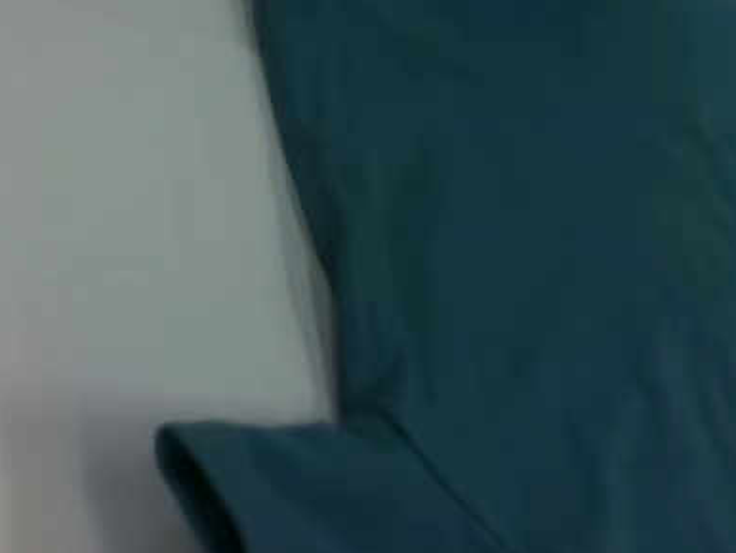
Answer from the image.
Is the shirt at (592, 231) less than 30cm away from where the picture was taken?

No.

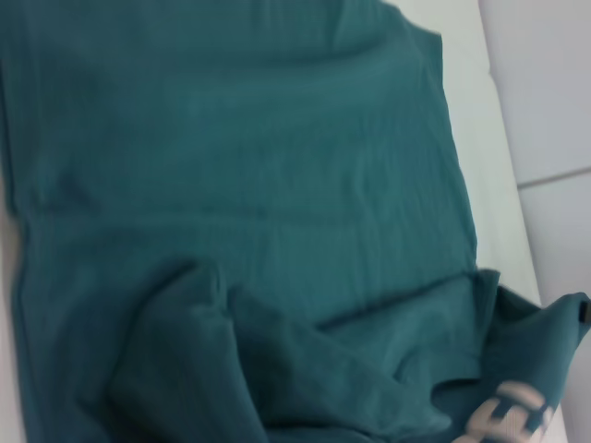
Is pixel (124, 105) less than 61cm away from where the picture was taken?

Yes.

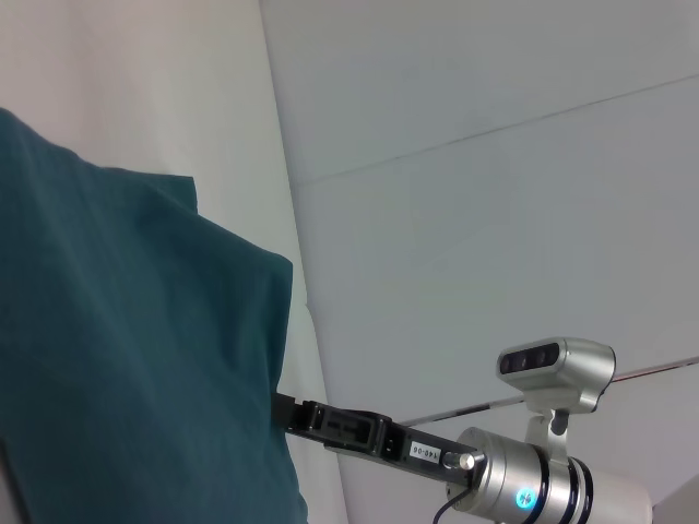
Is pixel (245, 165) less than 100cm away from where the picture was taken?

Yes.

